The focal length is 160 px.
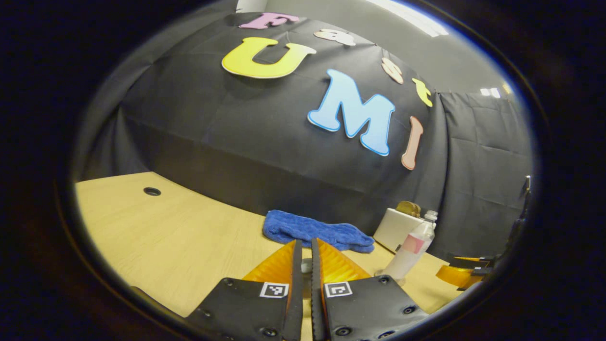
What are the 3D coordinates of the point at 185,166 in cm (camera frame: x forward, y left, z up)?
(41.7, 40.2, 1.8)

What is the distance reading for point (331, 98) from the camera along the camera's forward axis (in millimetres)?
523

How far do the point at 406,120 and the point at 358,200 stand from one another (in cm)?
54.0

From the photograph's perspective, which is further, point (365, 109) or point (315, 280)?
point (365, 109)

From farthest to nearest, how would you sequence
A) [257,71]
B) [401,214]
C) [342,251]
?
[401,214] → [257,71] → [342,251]

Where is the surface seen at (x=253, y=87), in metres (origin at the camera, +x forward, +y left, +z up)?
(0.450, 0.173, 0.331)

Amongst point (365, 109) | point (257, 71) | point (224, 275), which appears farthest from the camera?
point (365, 109)

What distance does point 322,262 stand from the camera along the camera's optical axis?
0.313 ft

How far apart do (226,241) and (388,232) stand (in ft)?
1.846

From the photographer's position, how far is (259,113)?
1.528 feet

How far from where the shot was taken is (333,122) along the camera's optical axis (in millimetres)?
529

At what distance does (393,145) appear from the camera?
0.604 meters

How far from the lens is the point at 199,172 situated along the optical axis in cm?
43.3

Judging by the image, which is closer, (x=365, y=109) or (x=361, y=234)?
(x=361, y=234)

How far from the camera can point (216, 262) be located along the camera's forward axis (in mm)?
177

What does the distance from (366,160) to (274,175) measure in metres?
0.356

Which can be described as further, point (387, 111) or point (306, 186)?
point (387, 111)

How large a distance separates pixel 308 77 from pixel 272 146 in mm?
345

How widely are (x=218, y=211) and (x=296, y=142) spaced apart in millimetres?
348

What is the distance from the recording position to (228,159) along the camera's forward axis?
45.3 centimetres

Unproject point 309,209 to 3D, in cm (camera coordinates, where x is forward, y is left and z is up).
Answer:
(53.0, -2.5, -15.6)

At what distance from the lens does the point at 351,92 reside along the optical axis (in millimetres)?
543

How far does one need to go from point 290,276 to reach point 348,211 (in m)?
0.536
